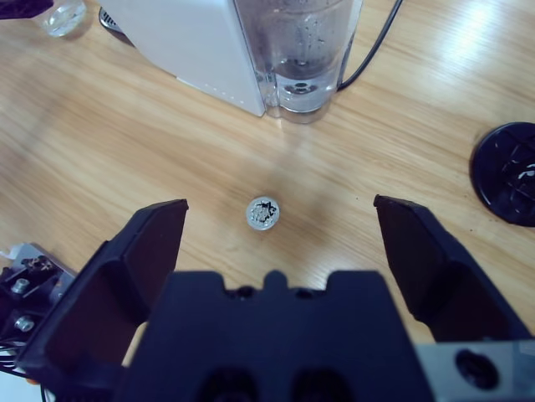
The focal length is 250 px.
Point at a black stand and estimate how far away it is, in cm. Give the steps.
Position in the image: (506, 172)
Endpoints: (502, 126), (502, 219)
Size in the image = 219 − 126 = 93 px
True size ≈ 9.7 cm
Depth = focal length × true size ÷ size in the image = 250 × 9.7 ÷ 93 = 26.1 cm
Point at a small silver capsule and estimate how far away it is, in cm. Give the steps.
Position in the image: (262, 213)
Endpoints: (262, 196), (262, 230)
Size in the image = 230 − 196 = 34 px
True size ≈ 3.5 cm
Depth = focal length × true size ÷ size in the image = 250 × 3.5 ÷ 34 = 25.7 cm
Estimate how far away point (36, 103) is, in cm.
33.4
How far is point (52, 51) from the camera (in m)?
0.344
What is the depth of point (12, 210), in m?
0.315
